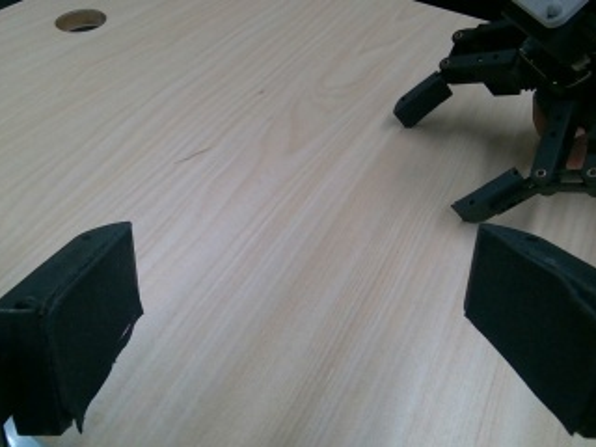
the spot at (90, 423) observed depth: 0.170 m
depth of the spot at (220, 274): 0.224 m
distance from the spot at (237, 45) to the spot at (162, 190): 0.194 m
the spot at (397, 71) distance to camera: 0.371 m
